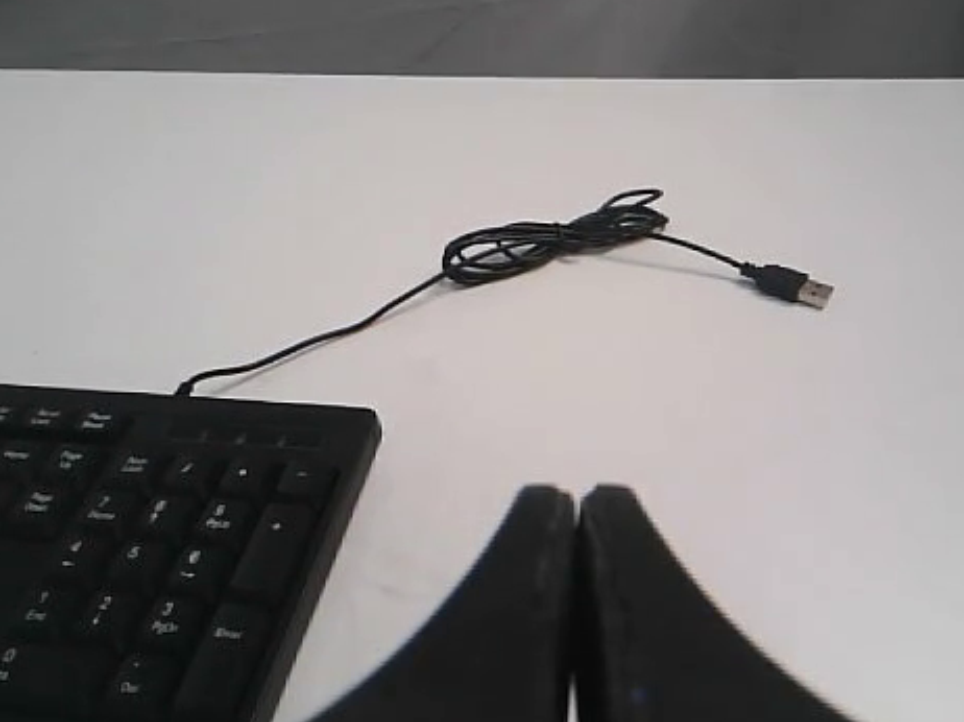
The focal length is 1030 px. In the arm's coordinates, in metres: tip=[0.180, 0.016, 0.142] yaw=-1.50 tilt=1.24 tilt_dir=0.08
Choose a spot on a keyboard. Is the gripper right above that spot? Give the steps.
Keyboard: pixel (107, 566)
Where the gripper would land: below the picture
Error right in the picture ≈ -0.143 m
Error up in the picture ≈ 0.127 m
Picture right, in the arm's axes = (cos(yaw), sin(yaw)) = (cos(-1.50), sin(-1.50)) = (0.071, -0.997)
Picture up, in the arm's axes = (-sin(yaw), cos(yaw)) = (0.997, 0.071)
Move = error right × picture right + error up × picture up = -0.143 × (0.071, -0.997) + 0.127 × (0.997, 0.071) = (0.116, 0.152) m
New position = tip + move = (0.180, 0.016) + (0.116, 0.152) = (0.296, 0.168) m
Length of the move = √(0.116² + 0.152²) = 0.191 m
Lined up (within 0.02 m)? 0.191 ≥ 0.02, so no
